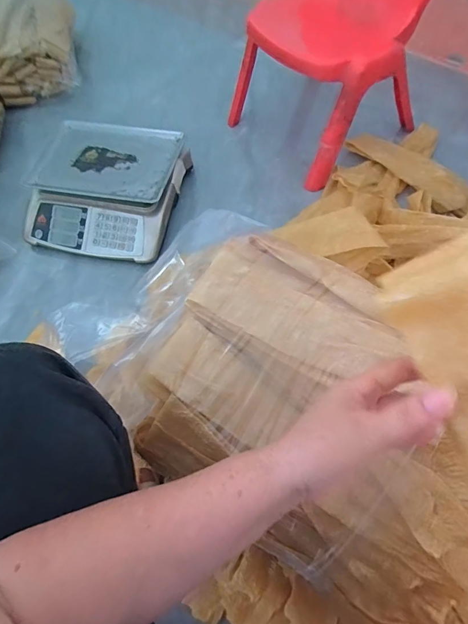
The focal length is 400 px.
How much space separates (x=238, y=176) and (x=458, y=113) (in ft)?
2.09

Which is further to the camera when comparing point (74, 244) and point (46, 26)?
point (46, 26)

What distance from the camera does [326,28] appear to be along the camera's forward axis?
1005 mm

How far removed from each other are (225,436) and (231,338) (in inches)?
4.25

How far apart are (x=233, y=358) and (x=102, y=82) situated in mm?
1174

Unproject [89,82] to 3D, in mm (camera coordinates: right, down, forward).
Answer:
(-455, -721, 1247)

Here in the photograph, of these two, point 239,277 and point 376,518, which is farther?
point 239,277

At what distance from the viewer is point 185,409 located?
440 millimetres

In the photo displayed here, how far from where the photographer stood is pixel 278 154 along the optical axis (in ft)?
3.66

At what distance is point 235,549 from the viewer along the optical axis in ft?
0.89

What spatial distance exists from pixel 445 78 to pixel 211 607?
1.41m

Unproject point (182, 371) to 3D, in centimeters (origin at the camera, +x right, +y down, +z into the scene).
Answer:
(-5.8, 6.8, 44.7)

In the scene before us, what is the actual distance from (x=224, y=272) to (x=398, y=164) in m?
0.74

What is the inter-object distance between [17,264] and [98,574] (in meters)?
0.89

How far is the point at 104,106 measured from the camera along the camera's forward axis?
1183 mm

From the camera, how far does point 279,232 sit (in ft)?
2.17

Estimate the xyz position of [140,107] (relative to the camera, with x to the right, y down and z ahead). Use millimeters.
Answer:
(-277, -604, 1169)

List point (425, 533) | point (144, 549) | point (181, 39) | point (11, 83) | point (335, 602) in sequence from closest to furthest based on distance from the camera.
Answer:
point (144, 549) → point (425, 533) → point (335, 602) → point (11, 83) → point (181, 39)

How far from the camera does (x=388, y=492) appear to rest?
38.7 centimetres

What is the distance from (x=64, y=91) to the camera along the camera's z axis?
124.9cm

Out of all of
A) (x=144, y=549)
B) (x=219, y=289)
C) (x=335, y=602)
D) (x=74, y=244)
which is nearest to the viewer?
(x=144, y=549)

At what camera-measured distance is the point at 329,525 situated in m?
0.40

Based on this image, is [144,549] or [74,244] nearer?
[144,549]
